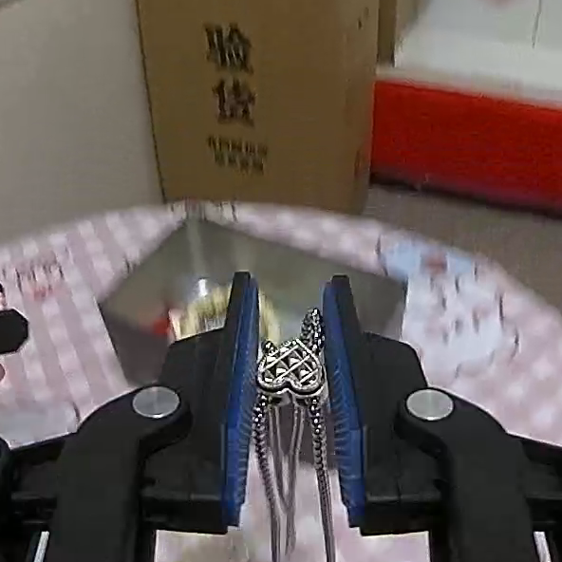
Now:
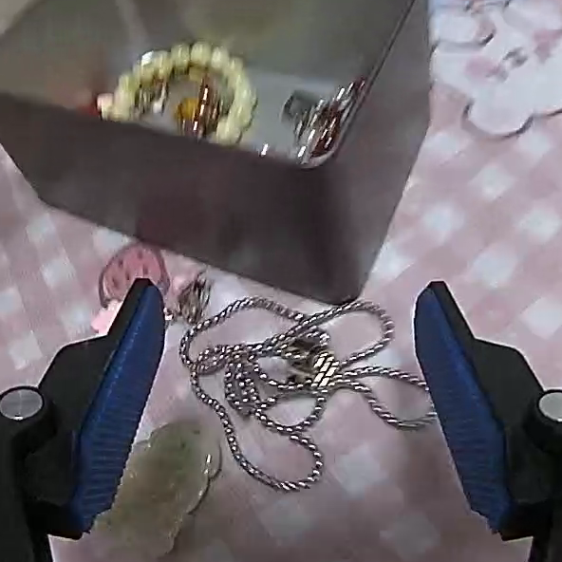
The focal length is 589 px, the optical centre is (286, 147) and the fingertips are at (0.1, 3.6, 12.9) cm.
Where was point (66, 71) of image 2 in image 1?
[148, 292]
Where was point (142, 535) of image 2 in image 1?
out of view
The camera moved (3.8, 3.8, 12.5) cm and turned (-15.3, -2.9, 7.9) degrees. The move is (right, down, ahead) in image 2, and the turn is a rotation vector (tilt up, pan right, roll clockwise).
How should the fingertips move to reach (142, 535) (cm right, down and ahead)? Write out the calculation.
In image 1: out of view, so can't triangulate
Depth ≈ 13.0 cm
Right of the camera ≈ -3.9 cm
Down from the camera ≈ 10.5 cm
From the fingertips = (right, down, depth) - fingertips = (-3.9, 10.5, 13.0) - (0.1, 3.6, 12.9) = (-4.0, 6.9, 0.1) cm
Between the fingers? no
